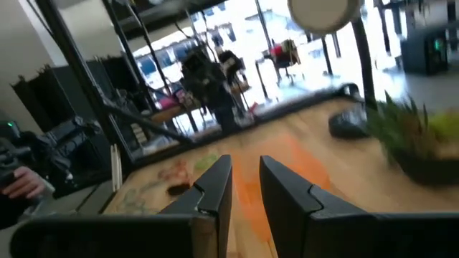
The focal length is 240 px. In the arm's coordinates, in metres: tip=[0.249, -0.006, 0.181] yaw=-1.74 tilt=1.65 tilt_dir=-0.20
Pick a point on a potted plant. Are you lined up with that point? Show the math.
Potted plant: pixel (417, 135)
Where the gripper would land if lowered straight down: below the image
Offset right in the image: about 0.189 m
Offset up in the image: about 0.168 m
Image right, in the arm's axes = (cos(yaw), sin(yaw)) = (cos(-1.74), sin(-1.74)) = (-0.168, -0.986)
Image up, in the arm's axes = (-sin(yaw), cos(yaw)) = (0.986, -0.168)
Move = offset right * image right + offset up * image up = 0.189 * (-0.168, -0.986) + 0.168 * (0.986, -0.168) = (0.134, -0.215) m
Goal = tip + move = (0.249, -0.006) + (0.134, -0.215) = (0.383, -0.221) m
Distance to move = sqrt(0.134^2 + (-0.215)^2) = 0.253 m
Lined up (within 0.02 m)? 0.253 >= 0.02, so no
